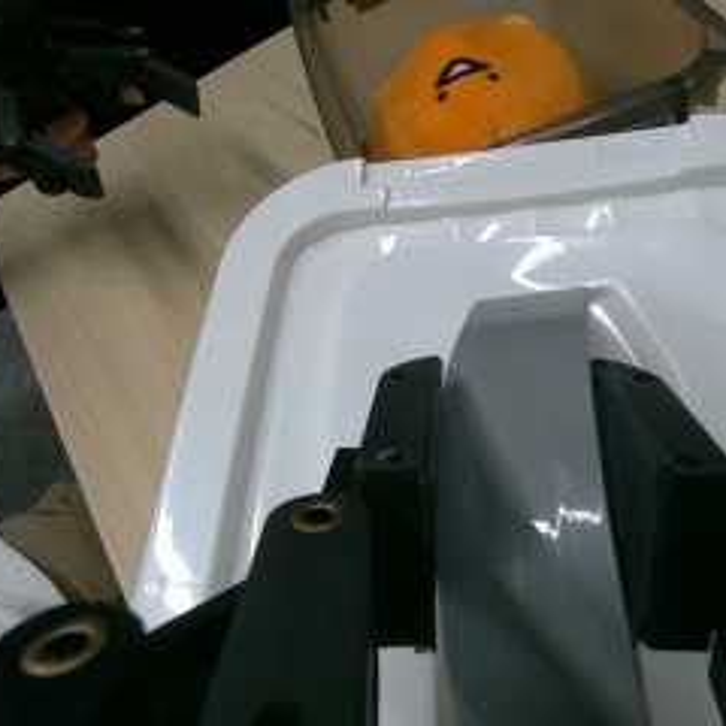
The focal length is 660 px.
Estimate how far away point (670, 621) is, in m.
0.074
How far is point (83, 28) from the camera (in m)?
0.415
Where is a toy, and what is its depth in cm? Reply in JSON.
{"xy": [488, 80], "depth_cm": 31.3}
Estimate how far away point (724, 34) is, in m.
0.253
